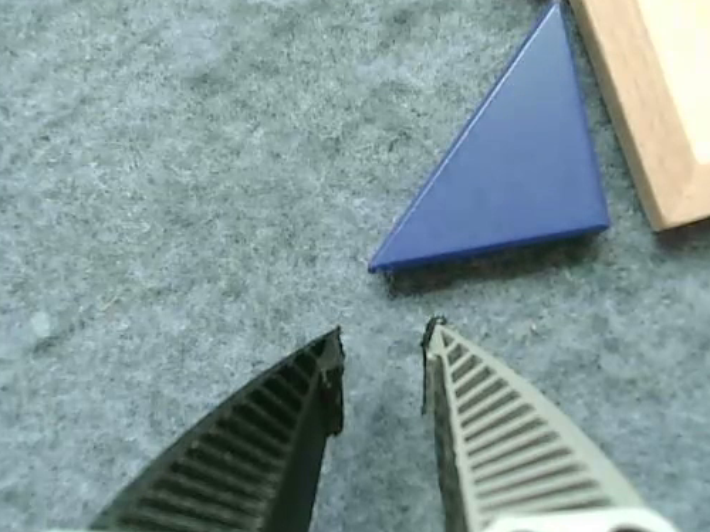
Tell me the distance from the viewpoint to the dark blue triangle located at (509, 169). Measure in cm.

12.5 cm

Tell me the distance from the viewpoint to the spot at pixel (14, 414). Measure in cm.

15.1 cm

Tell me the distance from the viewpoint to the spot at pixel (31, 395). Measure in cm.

15.0 cm

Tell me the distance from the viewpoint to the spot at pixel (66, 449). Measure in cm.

14.8 cm

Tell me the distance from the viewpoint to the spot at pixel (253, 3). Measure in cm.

14.6 cm

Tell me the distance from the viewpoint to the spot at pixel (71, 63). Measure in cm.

15.3 cm

